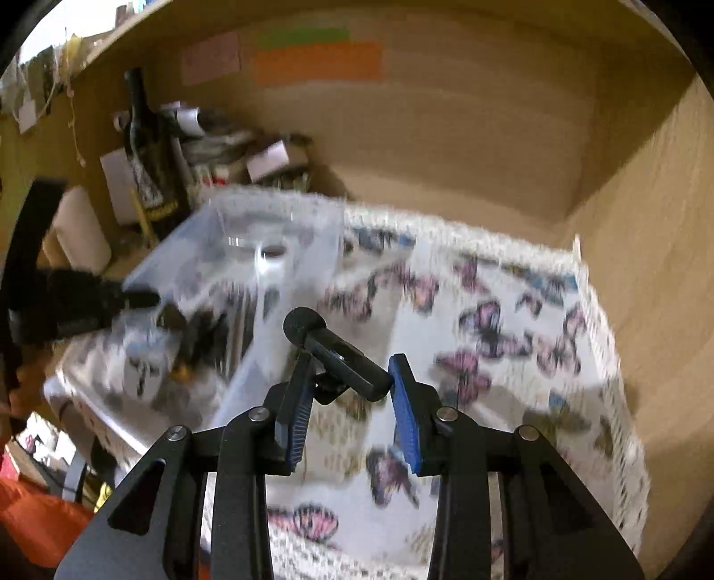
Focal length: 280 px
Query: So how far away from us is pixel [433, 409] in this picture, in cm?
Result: Estimated at 8.3 cm.
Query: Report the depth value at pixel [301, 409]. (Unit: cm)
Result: Estimated at 8.6 cm.
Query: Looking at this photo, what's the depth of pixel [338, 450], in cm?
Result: Somewhere near 17.3 cm.
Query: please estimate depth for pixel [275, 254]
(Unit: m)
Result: Pixel [275, 254] sits about 0.265 m away.
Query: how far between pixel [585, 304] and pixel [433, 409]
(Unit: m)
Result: It comes to 0.300 m.
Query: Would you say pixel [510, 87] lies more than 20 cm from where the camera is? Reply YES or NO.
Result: YES
